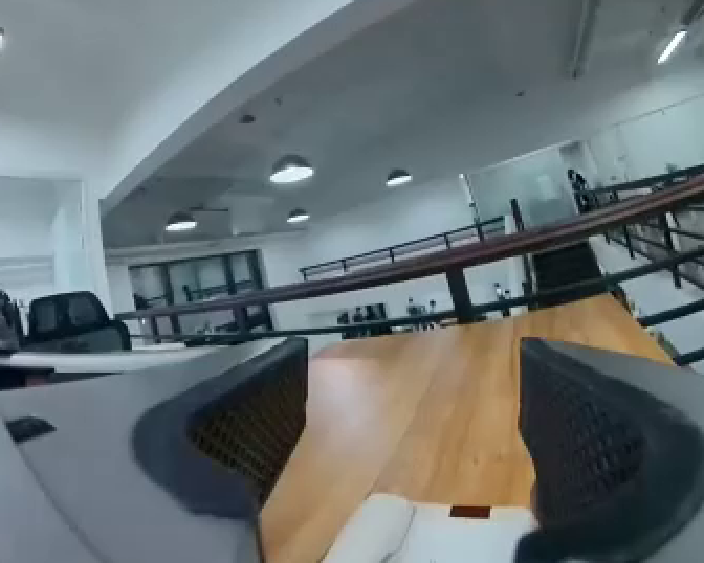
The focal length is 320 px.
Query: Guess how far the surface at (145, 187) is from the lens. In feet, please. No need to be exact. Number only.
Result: 17
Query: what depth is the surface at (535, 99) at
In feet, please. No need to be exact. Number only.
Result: 15
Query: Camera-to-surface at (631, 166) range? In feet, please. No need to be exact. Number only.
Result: 14
